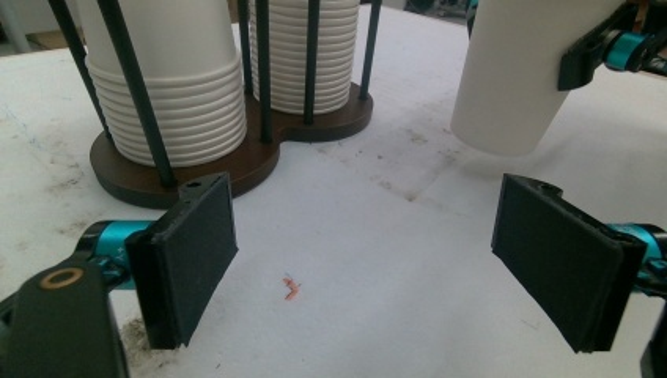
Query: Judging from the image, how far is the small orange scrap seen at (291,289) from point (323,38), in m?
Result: about 0.157 meters
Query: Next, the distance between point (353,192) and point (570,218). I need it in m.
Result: about 0.134 meters
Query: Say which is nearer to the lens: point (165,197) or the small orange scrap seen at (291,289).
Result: the small orange scrap seen at (291,289)
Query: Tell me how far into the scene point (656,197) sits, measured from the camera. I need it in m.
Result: about 0.231 meters
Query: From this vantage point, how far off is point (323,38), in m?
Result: about 0.219 meters
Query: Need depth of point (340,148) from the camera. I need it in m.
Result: about 0.238 meters
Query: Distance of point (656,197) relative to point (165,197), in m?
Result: about 0.310 meters
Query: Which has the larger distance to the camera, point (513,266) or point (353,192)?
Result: point (353,192)
